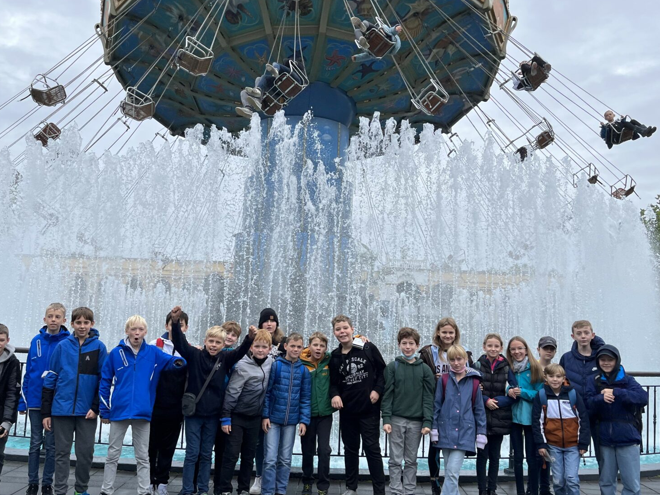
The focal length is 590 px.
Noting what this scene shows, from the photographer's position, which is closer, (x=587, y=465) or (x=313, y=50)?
(x=587, y=465)

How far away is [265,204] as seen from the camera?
12.9m

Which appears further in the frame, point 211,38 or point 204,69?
point 211,38

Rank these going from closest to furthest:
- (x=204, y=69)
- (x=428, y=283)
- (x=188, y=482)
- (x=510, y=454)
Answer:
(x=188, y=482) → (x=510, y=454) → (x=204, y=69) → (x=428, y=283)

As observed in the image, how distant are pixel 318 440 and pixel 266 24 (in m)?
9.29

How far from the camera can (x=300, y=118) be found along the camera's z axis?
44.6 ft

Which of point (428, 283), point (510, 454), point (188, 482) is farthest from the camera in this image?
point (428, 283)

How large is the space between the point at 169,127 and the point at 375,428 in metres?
13.7

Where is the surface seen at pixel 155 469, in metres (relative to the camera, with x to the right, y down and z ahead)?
(-1.43, 1.82, 4.84)

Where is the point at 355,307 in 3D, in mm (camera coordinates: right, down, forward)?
(487, 1174, 11686)

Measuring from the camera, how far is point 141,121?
12.8 metres

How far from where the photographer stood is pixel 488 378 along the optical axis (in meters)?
5.35

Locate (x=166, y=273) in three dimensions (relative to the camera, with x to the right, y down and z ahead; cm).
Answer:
(-402, 63, 1441)

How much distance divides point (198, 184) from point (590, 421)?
1007 cm

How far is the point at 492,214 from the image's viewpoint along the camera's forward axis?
13.1 m

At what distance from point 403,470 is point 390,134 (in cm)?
1174

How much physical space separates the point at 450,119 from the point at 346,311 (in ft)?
25.3

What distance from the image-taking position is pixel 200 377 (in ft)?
15.9

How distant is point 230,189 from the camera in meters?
13.2

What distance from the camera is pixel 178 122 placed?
54.4 ft

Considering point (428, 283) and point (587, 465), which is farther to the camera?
point (428, 283)

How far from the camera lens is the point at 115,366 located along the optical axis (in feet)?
15.3

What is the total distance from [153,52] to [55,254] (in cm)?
535
